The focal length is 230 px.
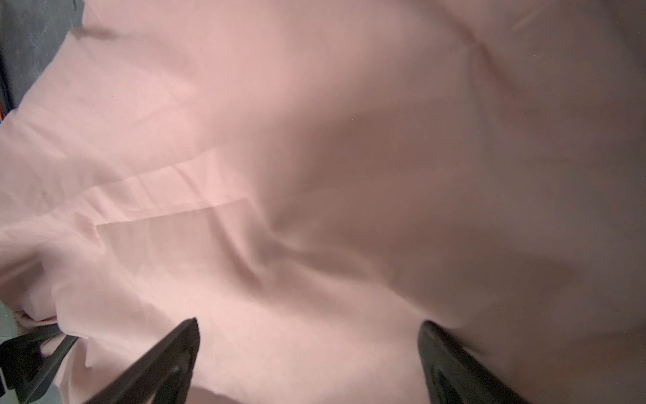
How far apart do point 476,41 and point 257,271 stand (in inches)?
5.17

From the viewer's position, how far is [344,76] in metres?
0.090

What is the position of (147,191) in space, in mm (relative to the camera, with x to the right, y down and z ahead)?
(-98, -6, 137)

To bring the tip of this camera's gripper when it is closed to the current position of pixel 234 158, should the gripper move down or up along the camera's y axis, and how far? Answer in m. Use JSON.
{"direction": "up", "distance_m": 0.071}

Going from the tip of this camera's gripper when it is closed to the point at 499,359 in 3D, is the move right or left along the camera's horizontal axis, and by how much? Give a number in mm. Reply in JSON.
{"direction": "right", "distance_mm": 71}

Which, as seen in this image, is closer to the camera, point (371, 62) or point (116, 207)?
point (371, 62)

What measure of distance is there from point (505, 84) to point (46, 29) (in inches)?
13.89

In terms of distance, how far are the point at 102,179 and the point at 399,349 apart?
202 millimetres

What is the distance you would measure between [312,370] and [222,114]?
0.435 ft

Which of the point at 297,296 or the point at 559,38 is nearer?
the point at 559,38

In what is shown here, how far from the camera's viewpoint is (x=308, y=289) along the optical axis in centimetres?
11.6

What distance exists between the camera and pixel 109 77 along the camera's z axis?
129 millimetres

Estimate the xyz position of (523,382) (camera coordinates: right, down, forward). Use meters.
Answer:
(0.076, 0.060, 0.081)

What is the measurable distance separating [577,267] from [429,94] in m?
0.071

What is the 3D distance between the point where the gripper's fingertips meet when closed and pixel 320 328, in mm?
25

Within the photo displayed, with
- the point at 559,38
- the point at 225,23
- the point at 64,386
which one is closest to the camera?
the point at 559,38

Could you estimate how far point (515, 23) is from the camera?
70 millimetres

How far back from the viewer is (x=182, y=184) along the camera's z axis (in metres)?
0.127

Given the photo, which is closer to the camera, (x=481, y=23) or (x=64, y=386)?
(x=481, y=23)

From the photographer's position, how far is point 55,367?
0.226 metres

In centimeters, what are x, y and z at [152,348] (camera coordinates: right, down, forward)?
(-5.2, 4.5, 7.4)

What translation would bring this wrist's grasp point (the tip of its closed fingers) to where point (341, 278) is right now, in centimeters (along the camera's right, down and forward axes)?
(1.6, -1.6, 1.3)

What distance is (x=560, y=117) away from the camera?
7.0cm

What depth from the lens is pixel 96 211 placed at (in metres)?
0.167

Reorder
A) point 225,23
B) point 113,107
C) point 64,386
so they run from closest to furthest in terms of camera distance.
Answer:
point 225,23 < point 113,107 < point 64,386

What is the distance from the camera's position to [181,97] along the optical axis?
11.5 cm
